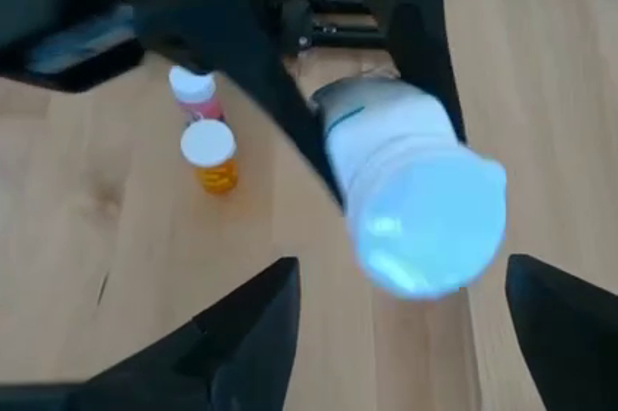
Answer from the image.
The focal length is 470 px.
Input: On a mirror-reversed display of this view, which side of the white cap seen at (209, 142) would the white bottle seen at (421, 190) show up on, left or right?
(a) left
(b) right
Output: a
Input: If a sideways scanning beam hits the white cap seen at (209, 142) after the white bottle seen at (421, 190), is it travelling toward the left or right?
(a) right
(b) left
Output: b
